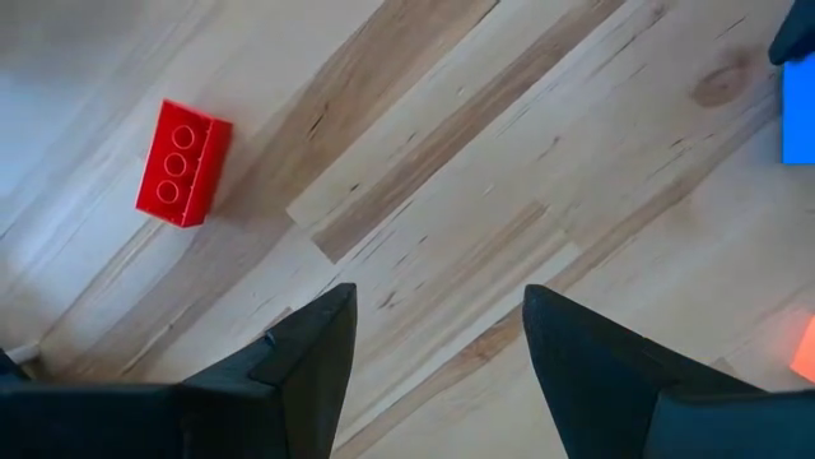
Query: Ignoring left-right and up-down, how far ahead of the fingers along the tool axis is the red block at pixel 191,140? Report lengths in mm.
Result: 138 millimeters along the approach axis.
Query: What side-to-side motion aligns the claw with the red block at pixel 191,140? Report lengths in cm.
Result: Estimate: 13 centimeters left.
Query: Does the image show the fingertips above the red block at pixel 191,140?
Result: No.
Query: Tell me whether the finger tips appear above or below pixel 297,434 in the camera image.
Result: In the camera image, the finger tips are above pixel 297,434.
